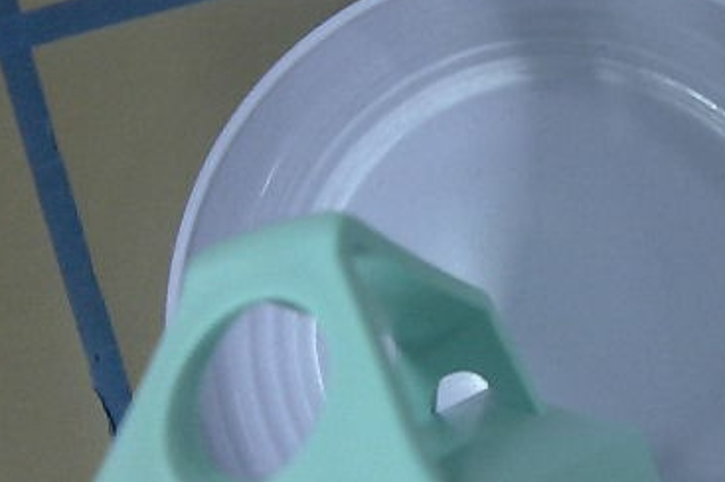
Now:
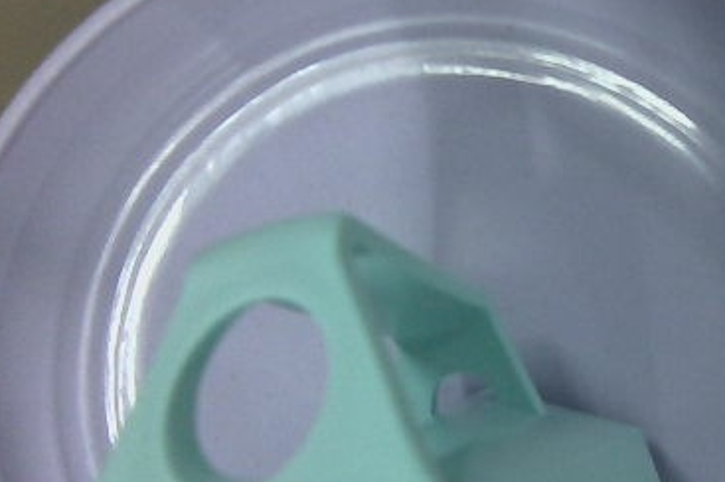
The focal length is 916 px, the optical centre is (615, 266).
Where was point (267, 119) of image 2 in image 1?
[421, 111]
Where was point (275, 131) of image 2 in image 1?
[426, 120]
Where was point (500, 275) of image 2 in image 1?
[586, 231]
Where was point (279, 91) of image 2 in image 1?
[430, 90]
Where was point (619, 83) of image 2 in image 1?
[679, 89]
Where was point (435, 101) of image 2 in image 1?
[543, 100]
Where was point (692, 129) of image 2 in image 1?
out of view
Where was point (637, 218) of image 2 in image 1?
[689, 190]
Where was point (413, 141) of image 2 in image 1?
[525, 129]
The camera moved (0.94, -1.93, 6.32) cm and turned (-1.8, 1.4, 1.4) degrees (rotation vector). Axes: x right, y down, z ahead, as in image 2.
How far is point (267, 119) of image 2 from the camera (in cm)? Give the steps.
Match in image 1: (421, 111)
Lens distortion: small
Corrected for the turn = (421, 111) rotated by (1.8, -1.4, -1.4) degrees = (392, 85)
Shift in x = 392 - 267 = 125 px
Pixels from centre = 392 - 615 = -223 px
Depth = (focal length · move right - pixels from centre · move ahead) / shift = (916 · 0.94 - (-223) · 6.32) / 125 = (861.04 - (-1409.36)) / 125 = 2270.4 / 125 = 18.2 cm
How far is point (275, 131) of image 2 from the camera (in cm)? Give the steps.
Match in image 1: (426, 120)
Lens distortion: small
Corrected for the turn = (426, 120) rotated by (1.8, -1.4, -1.4) degrees = (398, 94)
Shift in x = 398 - 275 = 123 px
Pixels from centre = 398 - 615 = -217 px
Depth = (focal length · move right - pixels from centre · move ahead) / shift = (916 · 0.94 - (-217) · 6.32) / 123 = (861.04 - (-1371.44)) / 123 = 2232.48 / 123 = 18.2 cm
